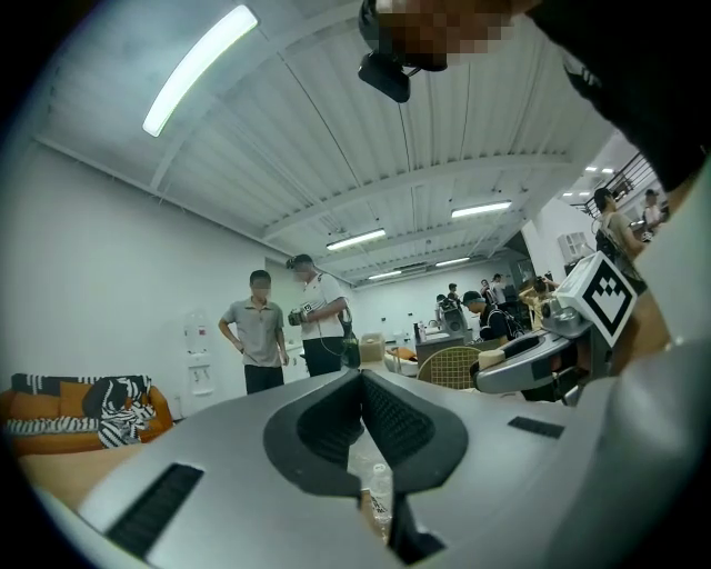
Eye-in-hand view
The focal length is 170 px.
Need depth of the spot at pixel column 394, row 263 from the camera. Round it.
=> Roughly 510 centimetres.
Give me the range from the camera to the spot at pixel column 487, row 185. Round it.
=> About 229 centimetres.
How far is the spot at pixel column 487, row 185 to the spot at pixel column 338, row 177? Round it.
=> They're about 259 centimetres apart.
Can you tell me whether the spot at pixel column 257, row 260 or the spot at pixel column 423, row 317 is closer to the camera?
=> The spot at pixel column 257, row 260 is nearer the lens.
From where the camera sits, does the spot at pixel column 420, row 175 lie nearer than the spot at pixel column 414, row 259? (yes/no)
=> yes
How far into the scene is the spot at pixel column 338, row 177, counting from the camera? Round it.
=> The depth is 203 centimetres.
